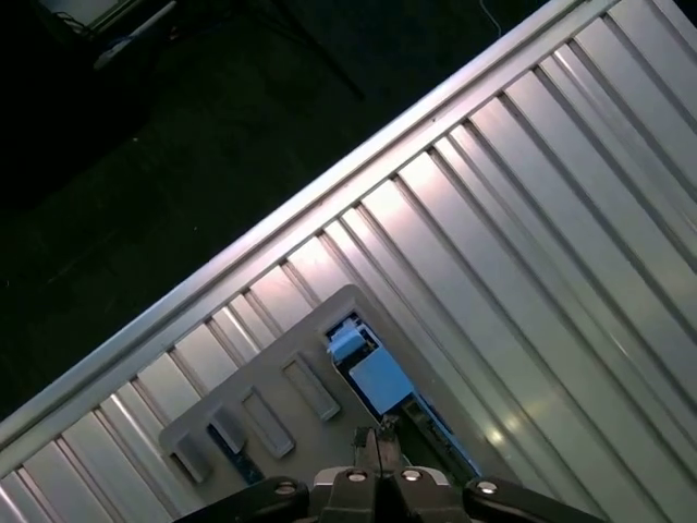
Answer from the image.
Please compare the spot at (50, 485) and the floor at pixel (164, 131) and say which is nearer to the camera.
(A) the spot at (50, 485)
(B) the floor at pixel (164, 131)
A

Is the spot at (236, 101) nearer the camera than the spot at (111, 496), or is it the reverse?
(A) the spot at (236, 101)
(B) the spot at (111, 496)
B

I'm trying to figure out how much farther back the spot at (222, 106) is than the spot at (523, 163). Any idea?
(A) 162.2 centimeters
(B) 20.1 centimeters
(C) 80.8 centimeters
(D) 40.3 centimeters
C

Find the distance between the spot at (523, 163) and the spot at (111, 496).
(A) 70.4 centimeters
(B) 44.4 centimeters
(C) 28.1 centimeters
B

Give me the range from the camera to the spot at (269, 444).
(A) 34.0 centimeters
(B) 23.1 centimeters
A

